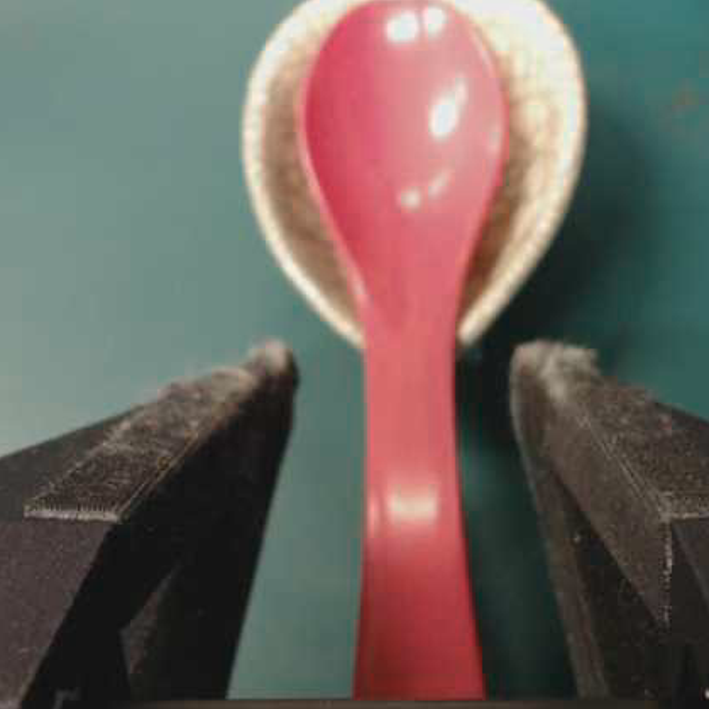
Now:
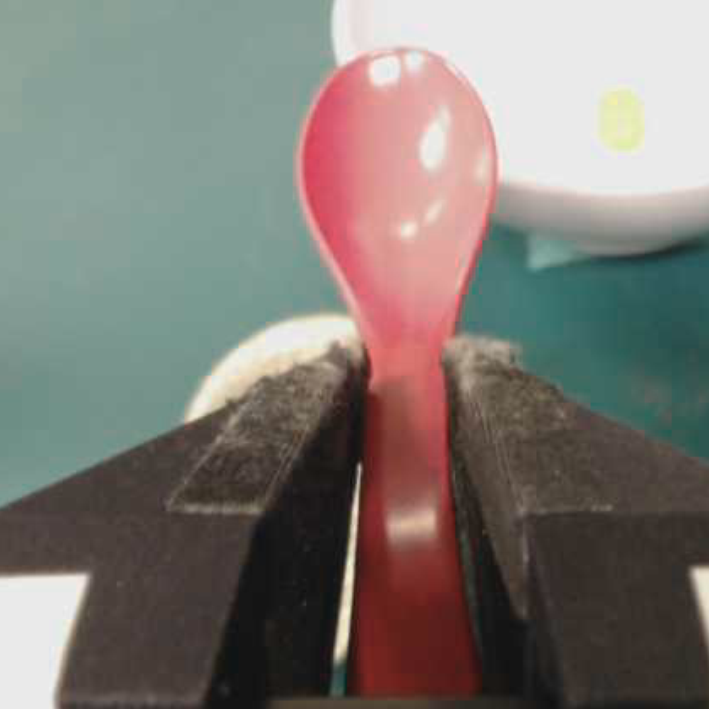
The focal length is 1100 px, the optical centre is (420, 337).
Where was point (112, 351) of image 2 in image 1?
[150, 6]
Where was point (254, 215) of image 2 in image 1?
out of view
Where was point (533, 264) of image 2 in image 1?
out of view
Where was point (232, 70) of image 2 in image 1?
out of view
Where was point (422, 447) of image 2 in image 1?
moved
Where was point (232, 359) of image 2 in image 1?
out of view
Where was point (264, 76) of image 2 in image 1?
out of view
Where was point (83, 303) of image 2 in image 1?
out of view
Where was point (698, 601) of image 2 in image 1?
on the gripper
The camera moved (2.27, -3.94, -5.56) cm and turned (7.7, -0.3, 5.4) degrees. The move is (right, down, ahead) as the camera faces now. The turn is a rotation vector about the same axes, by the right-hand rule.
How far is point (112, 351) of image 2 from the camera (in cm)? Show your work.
In image 1: (150, 6)
Lens distortion: small
Corrected for the turn = (150, 6) rotated by (-7.7, 0.3, -5.4) degrees = (142, 187)
Parallax in y = 187 - 351 = -164 px
Pixels from centre = 187 - 337 = -150 px
Depth = (focal length * move down - pixels from centre * move ahead) / parallax = (1100 * (-3.94) - (-150) * (-5.56)) / (-164) = (-4334 - 834) / (-164) = -5168 / (-164) = 31.5 cm
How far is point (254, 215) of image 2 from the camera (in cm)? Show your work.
In image 1: out of view, so can't triangulate
Estimated depth ~ 34.4 cm
